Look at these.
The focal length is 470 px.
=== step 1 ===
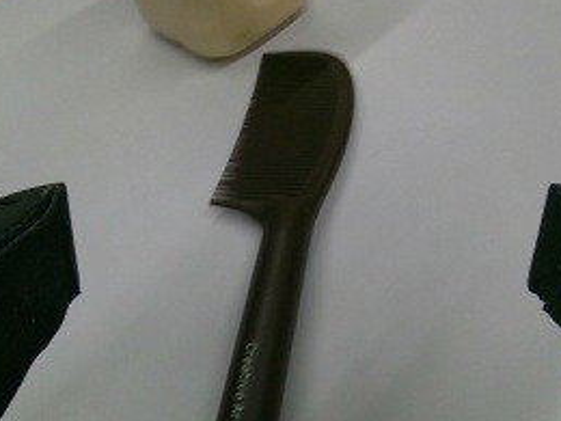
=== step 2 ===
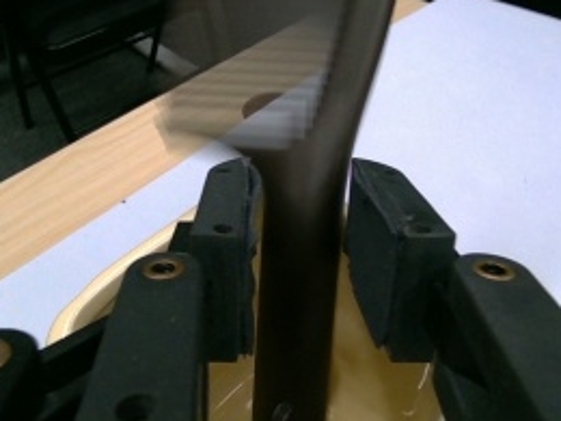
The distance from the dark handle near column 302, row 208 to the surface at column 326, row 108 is 21 mm.
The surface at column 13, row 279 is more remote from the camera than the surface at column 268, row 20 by 142 mm.
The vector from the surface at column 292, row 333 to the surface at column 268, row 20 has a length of 67 mm.
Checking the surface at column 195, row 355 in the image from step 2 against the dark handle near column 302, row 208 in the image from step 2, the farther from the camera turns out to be the dark handle near column 302, row 208 in the image from step 2.
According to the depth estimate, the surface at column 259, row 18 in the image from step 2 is 100 mm from the camera.
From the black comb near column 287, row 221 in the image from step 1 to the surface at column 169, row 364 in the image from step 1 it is 65 mm.
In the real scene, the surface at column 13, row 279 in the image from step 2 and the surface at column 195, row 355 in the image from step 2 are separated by 226 mm, point to point.
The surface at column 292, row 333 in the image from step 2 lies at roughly 102 mm from the camera.
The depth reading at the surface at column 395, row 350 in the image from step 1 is 157 mm.
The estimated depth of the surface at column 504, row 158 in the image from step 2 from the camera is 301 mm.
